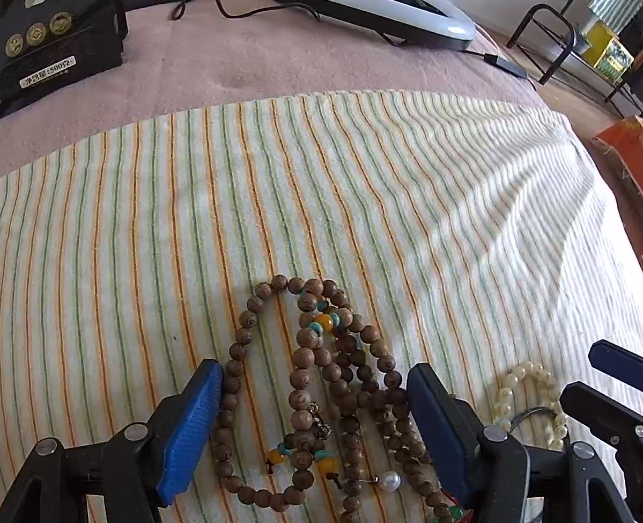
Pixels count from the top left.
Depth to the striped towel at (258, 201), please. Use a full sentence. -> Measured from the camera, the striped towel at (258, 201) is 145 mm away.
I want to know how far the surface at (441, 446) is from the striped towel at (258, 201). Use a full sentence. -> The striped towel at (258, 201) lies at a distance from the surface at (441, 446) of about 120 mm.
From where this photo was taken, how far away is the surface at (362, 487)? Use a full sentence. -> The distance from the camera to the surface at (362, 487) is 105 mm.
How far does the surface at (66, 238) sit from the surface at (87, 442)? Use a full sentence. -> The distance from the surface at (87, 442) to the surface at (66, 238) is 88 mm.
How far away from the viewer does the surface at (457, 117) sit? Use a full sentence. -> The z-distance from the camera to the surface at (457, 117) is 211 mm.
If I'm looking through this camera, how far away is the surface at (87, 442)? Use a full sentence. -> The distance from the camera to the surface at (87, 442) comes out to 87 mm.
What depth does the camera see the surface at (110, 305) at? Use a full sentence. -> The surface at (110, 305) lies at roughly 112 mm from the camera.
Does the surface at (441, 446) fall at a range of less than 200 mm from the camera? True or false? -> true
